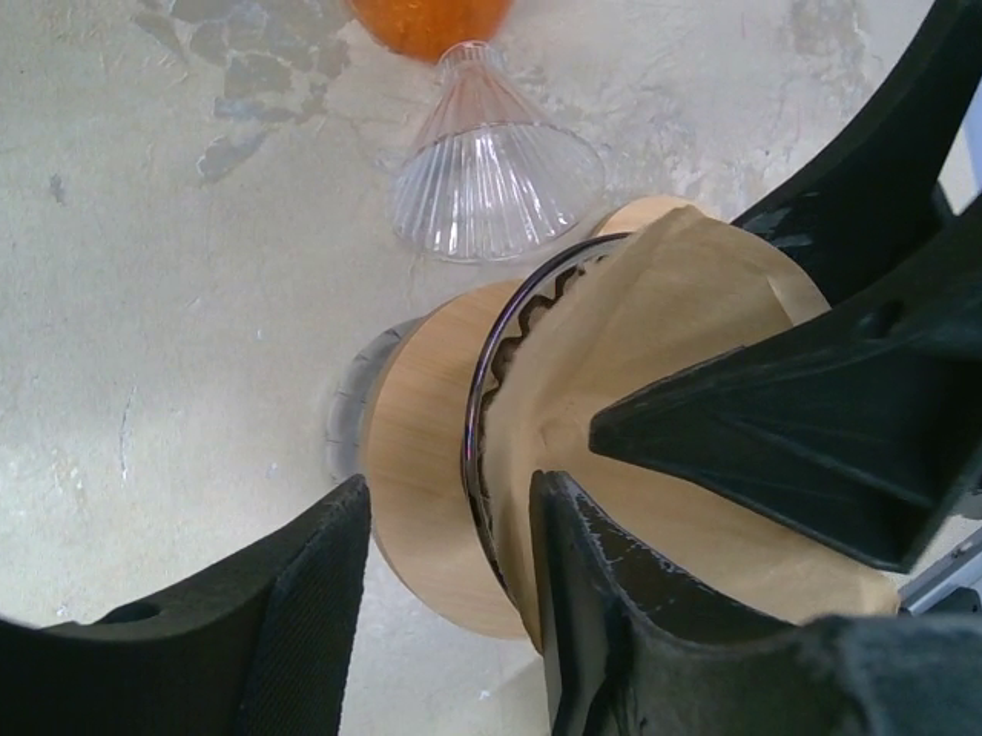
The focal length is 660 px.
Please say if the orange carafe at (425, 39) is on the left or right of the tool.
Should be left.

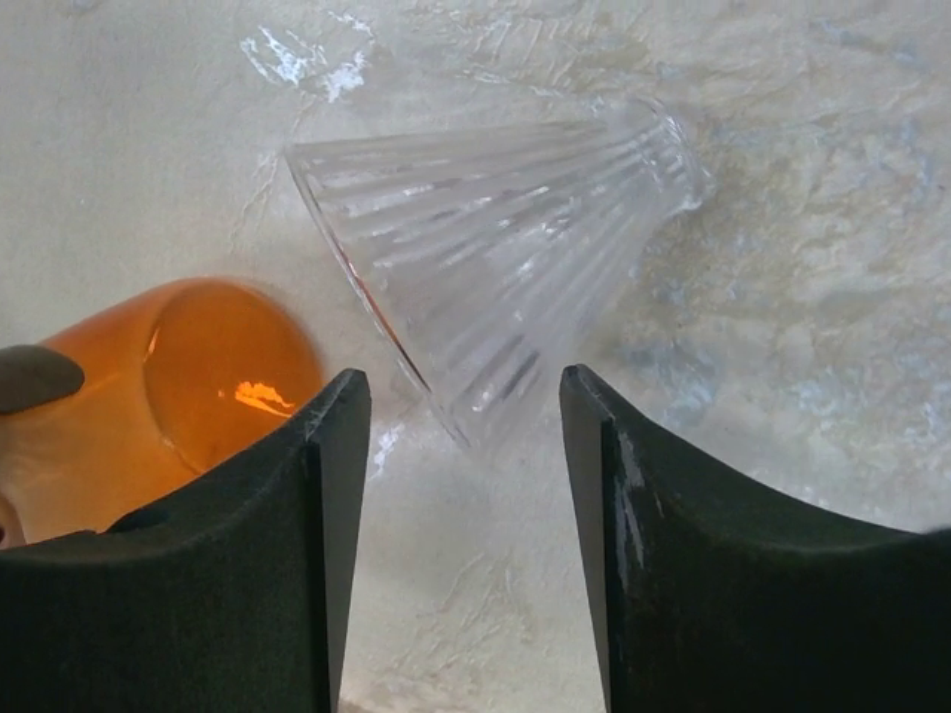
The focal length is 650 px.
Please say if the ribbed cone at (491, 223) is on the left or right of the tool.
Should be right.

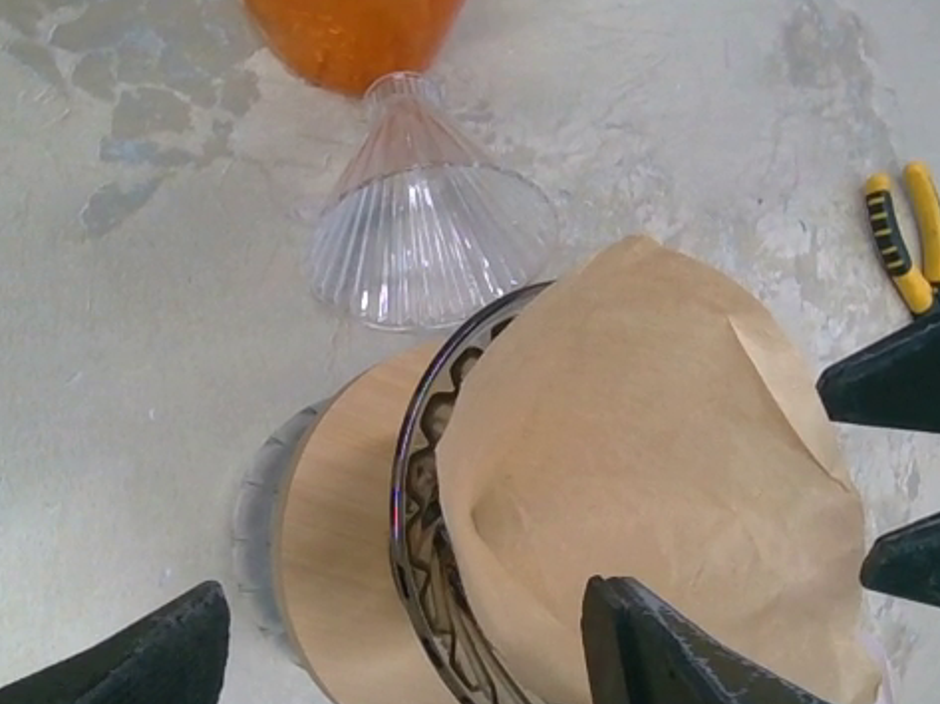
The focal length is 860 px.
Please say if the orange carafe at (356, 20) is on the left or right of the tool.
Should be left.

